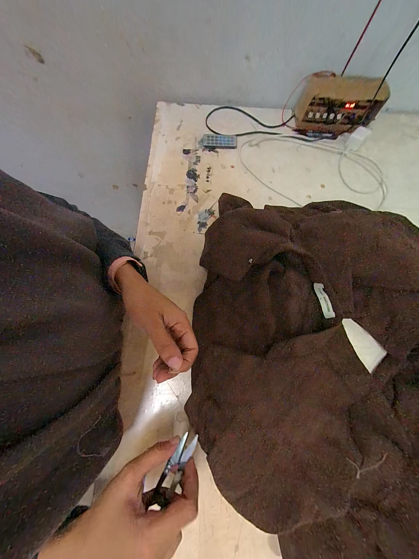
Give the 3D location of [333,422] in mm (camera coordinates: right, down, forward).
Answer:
(174, 200, 258)

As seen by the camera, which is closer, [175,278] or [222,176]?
[175,278]

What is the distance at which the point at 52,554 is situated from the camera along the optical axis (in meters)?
0.18

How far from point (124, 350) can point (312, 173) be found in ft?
1.88

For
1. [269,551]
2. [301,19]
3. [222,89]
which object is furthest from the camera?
[222,89]

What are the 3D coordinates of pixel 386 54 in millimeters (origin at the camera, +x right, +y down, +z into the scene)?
(392, -498, 407)

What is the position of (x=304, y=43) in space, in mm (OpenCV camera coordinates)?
(210, -522, 407)

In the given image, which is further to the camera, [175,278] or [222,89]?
[222,89]

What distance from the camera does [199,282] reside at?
1.220 feet

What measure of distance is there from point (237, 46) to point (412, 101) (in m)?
0.51

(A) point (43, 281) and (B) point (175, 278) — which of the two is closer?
(A) point (43, 281)

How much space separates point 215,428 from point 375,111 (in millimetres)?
742

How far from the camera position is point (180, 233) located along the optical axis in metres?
0.40

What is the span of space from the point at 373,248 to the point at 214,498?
1.578ft

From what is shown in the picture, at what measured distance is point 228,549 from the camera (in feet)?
0.84

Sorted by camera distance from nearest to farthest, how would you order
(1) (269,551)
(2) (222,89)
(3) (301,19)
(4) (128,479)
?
1. (4) (128,479)
2. (1) (269,551)
3. (3) (301,19)
4. (2) (222,89)

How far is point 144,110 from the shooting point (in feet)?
1.70

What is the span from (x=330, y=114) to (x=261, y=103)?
204mm

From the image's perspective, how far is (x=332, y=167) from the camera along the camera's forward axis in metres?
0.45

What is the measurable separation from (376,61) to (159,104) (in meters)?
0.52

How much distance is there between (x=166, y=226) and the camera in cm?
40.6

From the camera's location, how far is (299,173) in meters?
0.46

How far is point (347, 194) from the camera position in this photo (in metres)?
0.43
